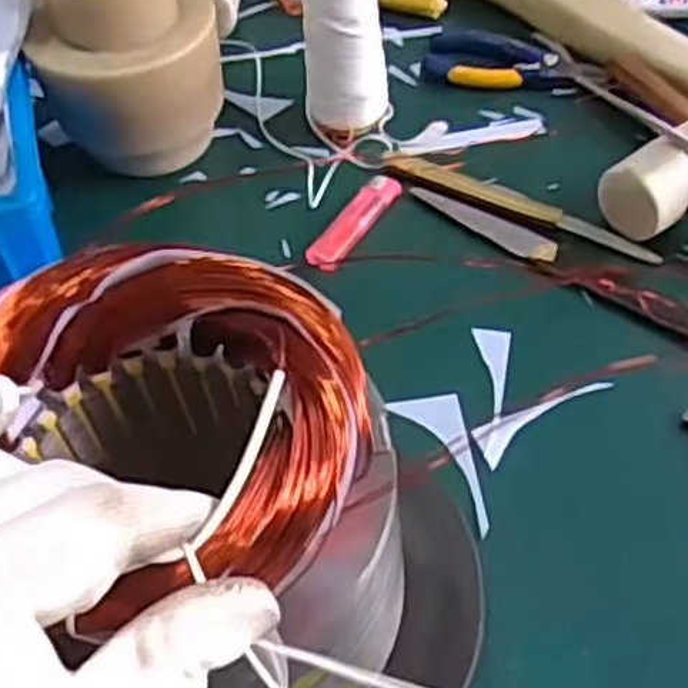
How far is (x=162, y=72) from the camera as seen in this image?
571 millimetres

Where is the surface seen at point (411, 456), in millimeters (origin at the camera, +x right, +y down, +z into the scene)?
(34, 56, 457)

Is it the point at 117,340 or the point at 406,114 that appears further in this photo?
the point at 406,114

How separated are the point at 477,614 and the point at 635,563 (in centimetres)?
8.1

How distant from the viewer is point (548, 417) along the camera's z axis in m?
0.468

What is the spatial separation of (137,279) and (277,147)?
0.339 m

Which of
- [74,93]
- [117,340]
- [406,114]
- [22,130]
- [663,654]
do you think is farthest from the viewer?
[406,114]

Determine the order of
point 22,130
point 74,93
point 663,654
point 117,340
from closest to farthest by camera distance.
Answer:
point 117,340 → point 663,654 → point 22,130 → point 74,93

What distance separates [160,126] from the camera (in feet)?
1.953

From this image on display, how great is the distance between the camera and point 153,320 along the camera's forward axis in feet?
1.032

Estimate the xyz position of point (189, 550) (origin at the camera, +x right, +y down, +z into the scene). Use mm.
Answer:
(-40, 54, 241)

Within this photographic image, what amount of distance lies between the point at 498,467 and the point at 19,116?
318mm

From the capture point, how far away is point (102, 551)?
22.1 centimetres

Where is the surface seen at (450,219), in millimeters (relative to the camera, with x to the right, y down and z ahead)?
(65, -76, 571)

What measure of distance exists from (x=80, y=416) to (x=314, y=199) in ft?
0.959

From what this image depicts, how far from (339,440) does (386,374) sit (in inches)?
9.30

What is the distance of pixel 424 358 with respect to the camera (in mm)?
502

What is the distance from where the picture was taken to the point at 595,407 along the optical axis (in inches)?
18.42

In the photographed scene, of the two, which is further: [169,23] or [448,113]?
[448,113]

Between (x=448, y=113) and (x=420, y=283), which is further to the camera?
(x=448, y=113)

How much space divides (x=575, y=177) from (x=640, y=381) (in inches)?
6.58

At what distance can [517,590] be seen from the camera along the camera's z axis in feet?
1.334

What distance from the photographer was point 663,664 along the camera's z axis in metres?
0.386
